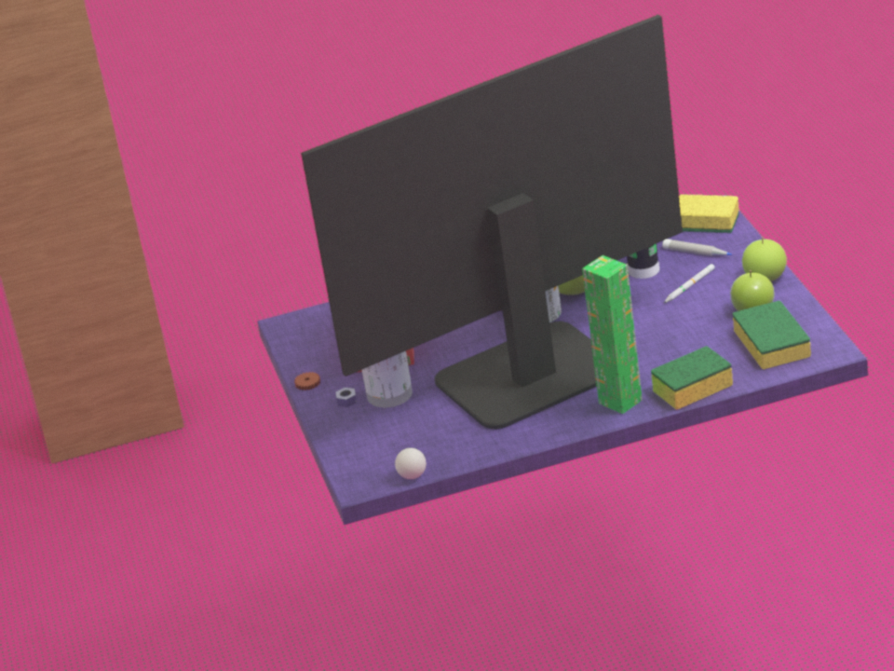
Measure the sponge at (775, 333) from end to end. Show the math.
Real span ≈ 8.0 cm
Endpoints: (742, 342), (799, 327)
Span in pixels = √((799 - 742)² + (342 - 327)²) = 59 px
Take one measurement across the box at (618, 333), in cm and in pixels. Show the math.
Real span ≈ 5.8 cm
Endpoints: (590, 337), (634, 332)
Span in pixels = √((634 - 590)² + (337 - 332)²) = 44 px
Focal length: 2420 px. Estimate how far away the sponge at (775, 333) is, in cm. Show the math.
Depth = focal length × real span / span in pixels = 2420 × 8.0 / 59 = 328.1 cm
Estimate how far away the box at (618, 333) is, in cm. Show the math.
Depth = focal length × real span / span in pixels = 2420 × 5.8 / 44 = 319.0 cm
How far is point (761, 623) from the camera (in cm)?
401.4
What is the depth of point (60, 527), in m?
4.512
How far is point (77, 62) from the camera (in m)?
4.301
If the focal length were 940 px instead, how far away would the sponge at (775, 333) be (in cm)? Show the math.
Depth = focal length × real span / span in pixels = 940 × 8.0 / 59 = 127.5 cm
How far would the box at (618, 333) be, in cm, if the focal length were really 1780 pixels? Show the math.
Depth = focal length × real span / span in pixels = 1780 × 5.8 / 44 = 234.6 cm
